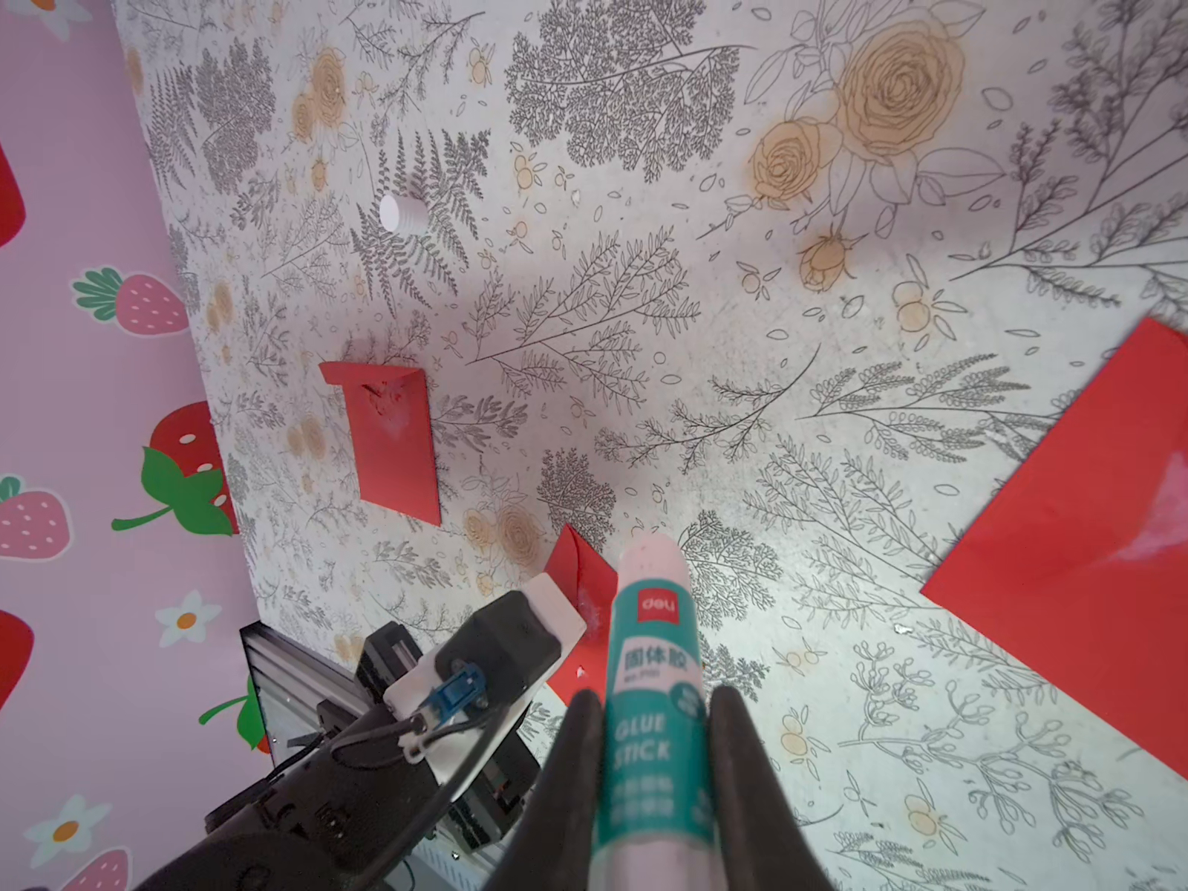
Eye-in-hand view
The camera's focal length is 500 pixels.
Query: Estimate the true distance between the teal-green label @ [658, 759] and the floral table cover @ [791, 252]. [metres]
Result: 0.181
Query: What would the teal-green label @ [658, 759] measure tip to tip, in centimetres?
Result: 4.2
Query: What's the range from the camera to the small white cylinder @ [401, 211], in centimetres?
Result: 30.4
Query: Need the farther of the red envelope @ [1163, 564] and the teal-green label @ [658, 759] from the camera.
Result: red envelope
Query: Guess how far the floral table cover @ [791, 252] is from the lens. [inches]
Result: 8.0
